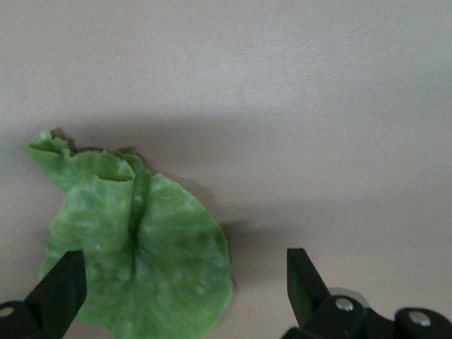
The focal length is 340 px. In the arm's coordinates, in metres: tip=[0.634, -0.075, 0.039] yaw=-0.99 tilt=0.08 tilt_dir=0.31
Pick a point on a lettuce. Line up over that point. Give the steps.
Lettuce: at (152, 245)
Spot straight below the gripper: (189, 229)
Gap right in the picture ~ -0.021 m
Gap up in the picture ~ -0.009 m
Picture right, in the arm's axes = (cos(yaw), sin(yaw)) = (cos(-0.99), sin(-0.99)) = (0.549, -0.836)
Picture up, in the arm's axes = (-sin(yaw), cos(yaw)) = (0.836, 0.549)
Move = gap right * picture right + gap up * picture up = -0.021 * (0.549, -0.836) + (-0.009) * (0.836, 0.549) = (-0.019, 0.013) m
New position = tip + move = (0.634, -0.075) + (-0.019, 0.013) = (0.615, -0.062) m
Length of the move = sqrt((-0.019)**2 + 0.013**2) = 0.023 m
Already lined up (within 0.02 m)? 0.023 >= 0.02, so no
